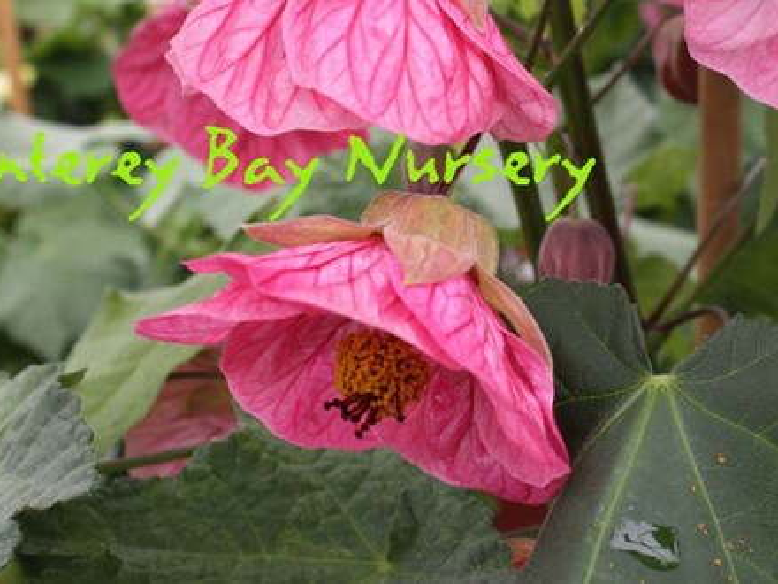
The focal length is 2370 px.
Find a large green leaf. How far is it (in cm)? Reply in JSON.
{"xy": [273, 524], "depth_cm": 38.5}
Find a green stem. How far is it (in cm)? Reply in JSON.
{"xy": [575, 80], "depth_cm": 40.0}
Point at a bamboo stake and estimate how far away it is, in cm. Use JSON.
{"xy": [713, 84], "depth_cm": 43.6}
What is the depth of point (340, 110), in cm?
33.2
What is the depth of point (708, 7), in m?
0.362
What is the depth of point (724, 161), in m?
0.447
